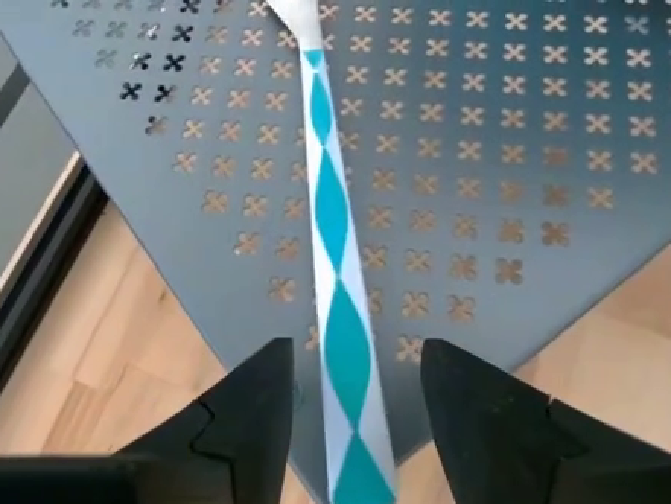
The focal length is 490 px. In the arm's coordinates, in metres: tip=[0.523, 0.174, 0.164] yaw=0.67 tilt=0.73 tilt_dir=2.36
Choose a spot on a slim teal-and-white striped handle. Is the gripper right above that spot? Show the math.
Slim teal-and-white striped handle: pixel (341, 306)
Spot straight below the gripper: (361, 364)
Error right in the image ≈ -0.004 m
Error up in the image ≈ 0.014 m
Image right, in the arm's axes = (cos(yaw), sin(yaw)) = (cos(0.67), sin(0.67)) = (0.784, 0.621)
Image up, in the arm's axes = (-sin(yaw), cos(yaw)) = (-0.621, 0.784)
Move = error right × image right + error up × image up = -0.004 × (0.784, 0.621) + 0.014 × (-0.621, 0.784) = (-0.012, 0.008) m
Target = tip + move = (0.523, 0.174) + (-0.012, 0.008) = (0.511, 0.182) m
Distance to move = √((-0.012)² + 0.008²) = 0.014 m
Lined up (within 0.02 m)? 0.014 < 0.02, so yes
